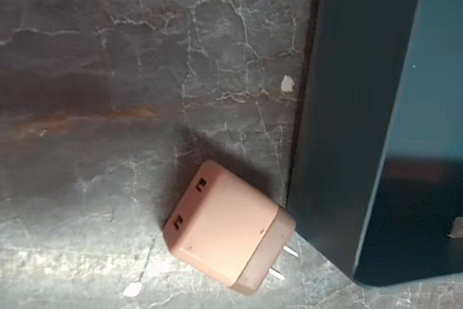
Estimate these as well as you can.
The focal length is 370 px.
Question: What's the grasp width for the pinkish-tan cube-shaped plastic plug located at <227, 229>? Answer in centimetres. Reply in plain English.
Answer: The pinkish-tan cube-shaped plastic plug located at <227, 229> is roughly 4.9 cm across.

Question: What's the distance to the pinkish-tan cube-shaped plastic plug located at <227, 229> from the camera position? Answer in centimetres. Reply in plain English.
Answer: The distance between the camera and the pinkish-tan cube-shaped plastic plug located at <227, 229> comes out to 15.5 cm.

